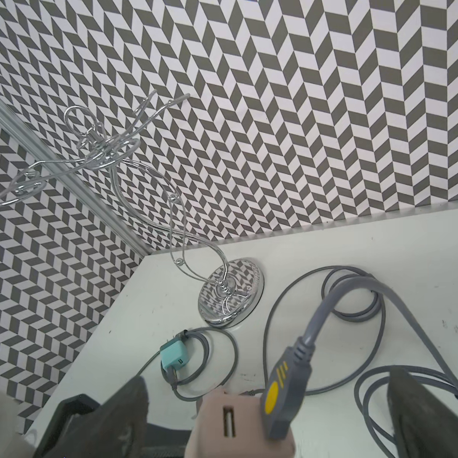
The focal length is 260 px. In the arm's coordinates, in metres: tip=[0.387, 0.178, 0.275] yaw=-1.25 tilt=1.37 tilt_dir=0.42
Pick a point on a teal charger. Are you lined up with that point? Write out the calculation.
Teal charger: pixel (176, 355)
Going straight down, the gripper lands: below the image
Offset right in the image: about -0.247 m
Offset up in the image: about 0.178 m
Image right, in the arm's axes = (cos(yaw), sin(yaw)) = (cos(-1.25), sin(-1.25)) = (0.315, -0.949)
Image up, in the arm's axes = (-sin(yaw), cos(yaw)) = (0.949, 0.315)
Move = offset right * image right + offset up * image up = -0.247 * (0.315, -0.949) + 0.178 * (0.949, 0.315) = (0.091, 0.290) m
New position = tip + move = (0.387, 0.178) + (0.091, 0.290) = (0.478, 0.468) m
Length of the move = sqrt(0.091^2 + 0.290^2) = 0.304 m
Lined up (within 0.02 m)? 0.304 >= 0.02, so no
